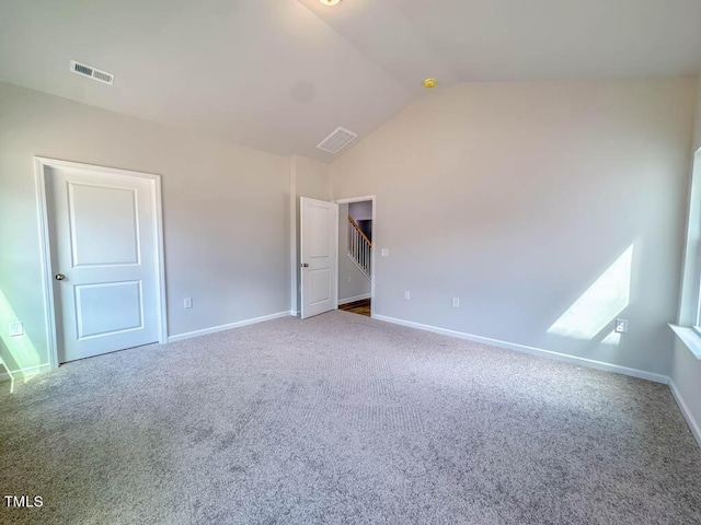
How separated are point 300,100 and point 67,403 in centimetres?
364

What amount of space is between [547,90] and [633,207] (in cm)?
145

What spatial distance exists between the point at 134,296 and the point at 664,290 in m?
5.34

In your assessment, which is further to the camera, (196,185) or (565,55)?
(196,185)

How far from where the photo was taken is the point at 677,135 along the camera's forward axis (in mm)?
2494

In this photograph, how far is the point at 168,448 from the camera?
5.78ft

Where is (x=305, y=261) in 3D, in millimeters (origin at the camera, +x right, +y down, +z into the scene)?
(-721, -9, 4578)

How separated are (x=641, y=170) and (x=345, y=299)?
14.9 ft

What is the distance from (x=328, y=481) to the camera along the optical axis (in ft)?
5.03

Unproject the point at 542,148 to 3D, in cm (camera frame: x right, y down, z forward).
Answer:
(204, -122, 306)

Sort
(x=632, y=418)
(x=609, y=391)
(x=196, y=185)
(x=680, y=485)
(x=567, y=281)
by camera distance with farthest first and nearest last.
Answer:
(x=196, y=185), (x=567, y=281), (x=609, y=391), (x=632, y=418), (x=680, y=485)

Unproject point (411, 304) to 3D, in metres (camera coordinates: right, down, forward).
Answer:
(0.89, 0.62, 4.23)

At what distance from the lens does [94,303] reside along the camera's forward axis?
3074 mm

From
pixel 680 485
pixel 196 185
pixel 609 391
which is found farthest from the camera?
pixel 196 185

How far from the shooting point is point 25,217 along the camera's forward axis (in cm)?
260

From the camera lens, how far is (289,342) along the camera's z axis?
140 inches

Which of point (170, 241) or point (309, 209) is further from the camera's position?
point (309, 209)

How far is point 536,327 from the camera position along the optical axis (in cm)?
321

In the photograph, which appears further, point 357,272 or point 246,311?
point 357,272

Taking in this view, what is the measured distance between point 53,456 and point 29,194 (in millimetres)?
2298

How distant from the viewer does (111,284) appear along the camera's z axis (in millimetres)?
3158

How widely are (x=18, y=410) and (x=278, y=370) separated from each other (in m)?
1.88

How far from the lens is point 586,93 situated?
2816mm
